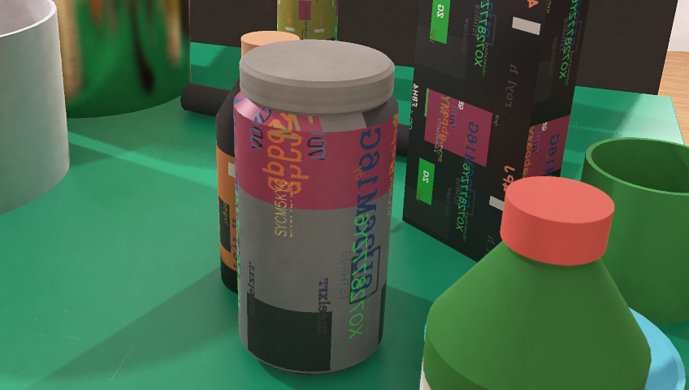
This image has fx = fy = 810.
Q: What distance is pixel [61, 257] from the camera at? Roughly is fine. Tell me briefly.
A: Around 48 centimeters.
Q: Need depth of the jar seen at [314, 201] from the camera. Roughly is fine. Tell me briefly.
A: Approximately 34 centimeters.
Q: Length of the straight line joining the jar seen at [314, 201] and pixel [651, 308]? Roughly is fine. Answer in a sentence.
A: The distance is about 21 centimeters.
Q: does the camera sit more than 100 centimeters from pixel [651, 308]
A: no
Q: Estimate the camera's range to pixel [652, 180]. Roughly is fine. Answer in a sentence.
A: The depth is 48 centimeters.
